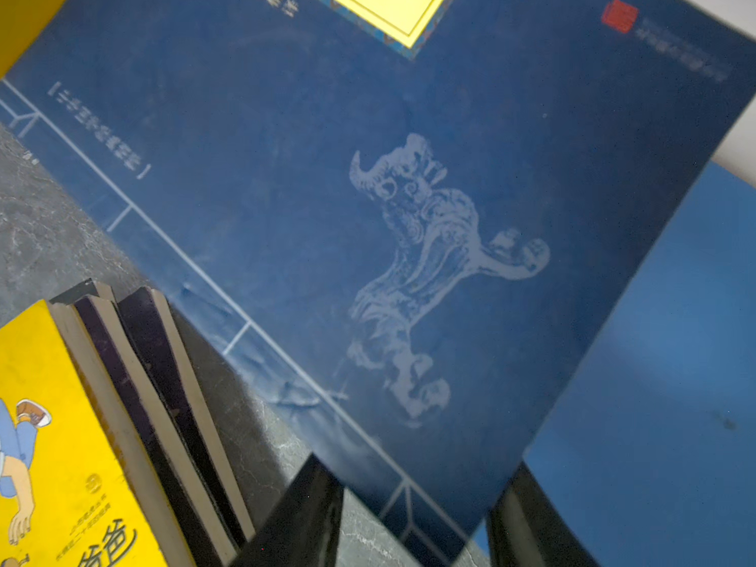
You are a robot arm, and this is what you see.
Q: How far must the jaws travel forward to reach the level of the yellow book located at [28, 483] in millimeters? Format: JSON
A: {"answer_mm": 57}
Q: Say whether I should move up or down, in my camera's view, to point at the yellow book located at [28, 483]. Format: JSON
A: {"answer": "down"}
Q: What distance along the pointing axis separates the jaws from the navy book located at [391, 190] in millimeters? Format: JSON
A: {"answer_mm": 19}
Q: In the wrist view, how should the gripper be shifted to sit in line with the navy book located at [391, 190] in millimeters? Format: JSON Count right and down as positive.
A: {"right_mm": -3, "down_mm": -62}
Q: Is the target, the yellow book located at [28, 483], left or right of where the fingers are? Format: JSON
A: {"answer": "left"}
